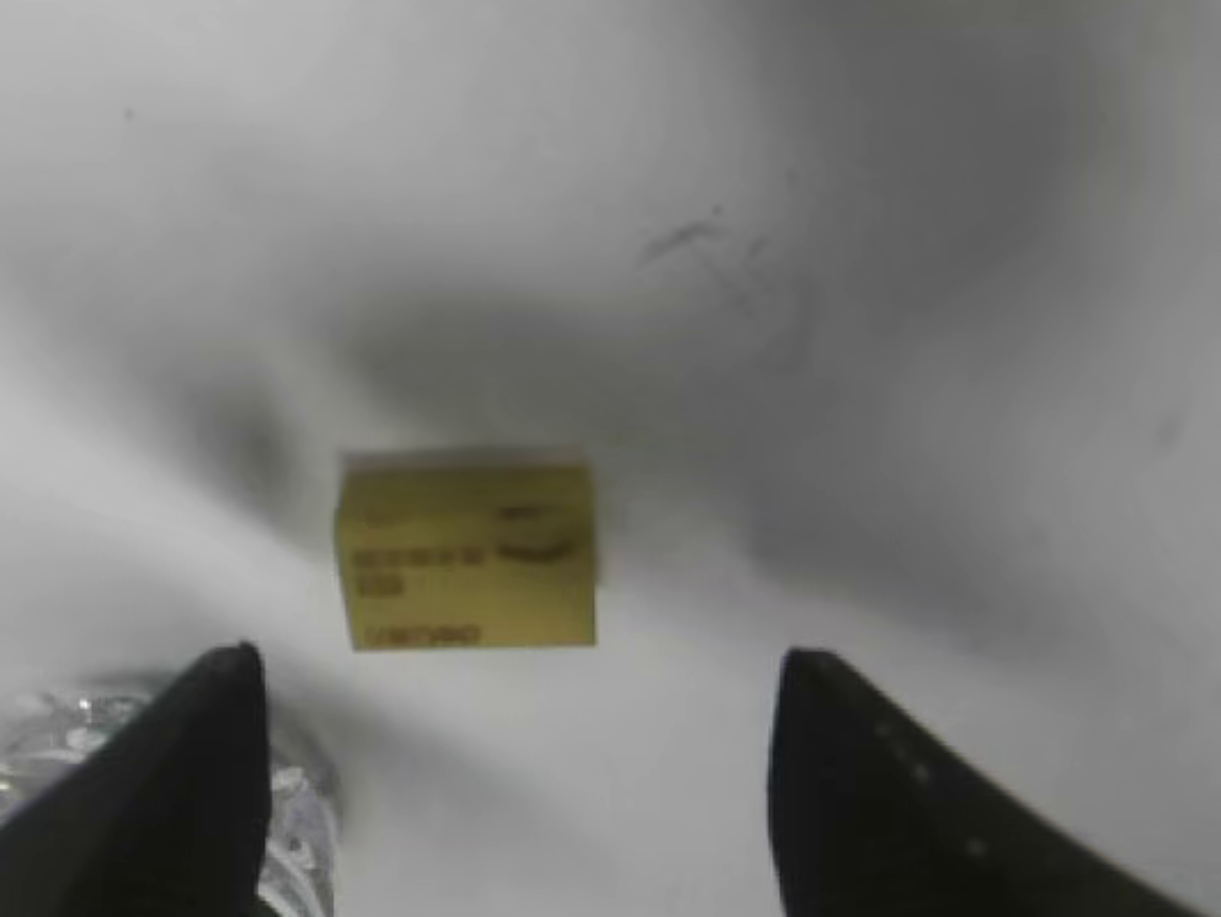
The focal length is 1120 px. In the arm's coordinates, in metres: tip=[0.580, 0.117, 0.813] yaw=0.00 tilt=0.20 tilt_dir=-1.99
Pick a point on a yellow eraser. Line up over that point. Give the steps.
Yellow eraser: pixel (469, 552)
Where the gripper would land: (530, 597)
Offset right in the image ≈ -0.008 m
Offset up in the image ≈ 0.006 m
Image right, in the arm's axes = (cos(yaw), sin(yaw)) = (cos(0.00), sin(0.00)) = (1.000, 0.000)
Image up, in the arm's axes = (-sin(yaw), cos(yaw)) = (0.000, 1.000)
Move = offset right × image right + offset up × image up = -0.008 × (1.000, 0.000) + 0.006 × (0.000, 1.000) = (-0.008, 0.006) m
Target = tip + move = (0.580, 0.117) + (-0.008, 0.006) = (0.572, 0.123) m
Length of the move = √((-0.008)² + 0.006²) = 0.010 m
Lined up before the move (within 0.02 m)? 0.010 < 0.02, so yes
